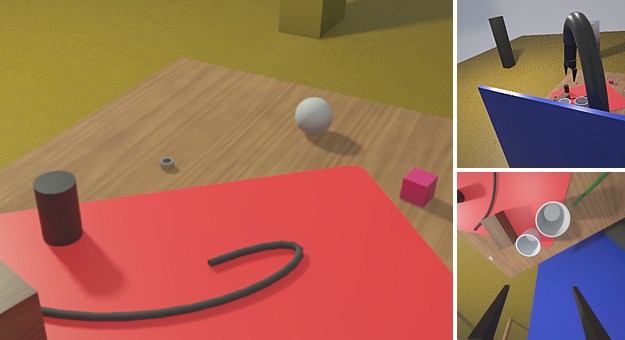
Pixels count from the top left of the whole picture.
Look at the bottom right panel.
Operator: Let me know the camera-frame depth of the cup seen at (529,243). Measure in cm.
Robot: around 34.2 cm
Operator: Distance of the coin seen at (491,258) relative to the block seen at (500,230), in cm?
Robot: around 18.1 cm
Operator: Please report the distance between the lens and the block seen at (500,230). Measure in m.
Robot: around 0.283 m
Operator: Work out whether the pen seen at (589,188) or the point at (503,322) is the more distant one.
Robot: the point at (503,322)
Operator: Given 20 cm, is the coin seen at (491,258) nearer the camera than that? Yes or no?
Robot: no
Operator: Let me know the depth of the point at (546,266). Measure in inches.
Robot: around 28.7 in
